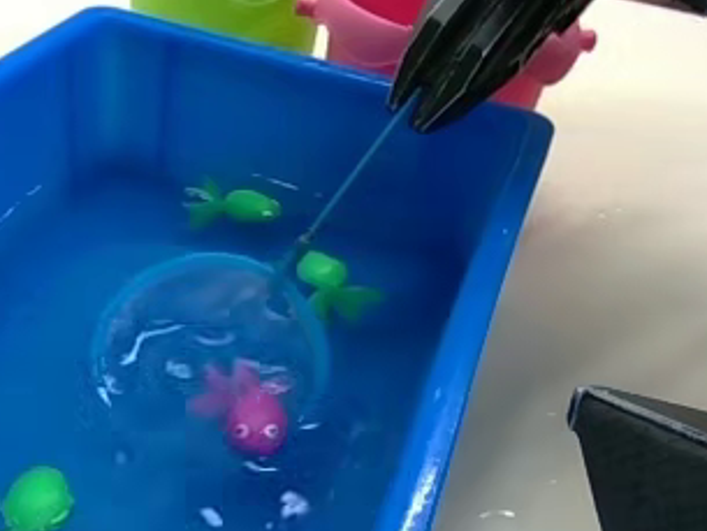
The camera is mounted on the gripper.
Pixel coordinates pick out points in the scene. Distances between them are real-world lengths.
Measured point to point, the spot at pixel (307,476) and the spot at pixel (8,61) are nineteen centimetres apart.
In the comparison between the spot at pixel (49,223) and the spot at pixel (198,446), the closer to the camera is the spot at pixel (198,446).
The spot at pixel (8,61) lies at roughly thirty-three centimetres from the camera.
The depth of the spot at pixel (307,476) is twenty-six centimetres.
Comparing the spot at pixel (691,249) with the spot at pixel (232,223), the object at greater depth is the spot at pixel (691,249).
The estimated depth of the spot at pixel (474,272) from the camera is twenty-five centimetres.
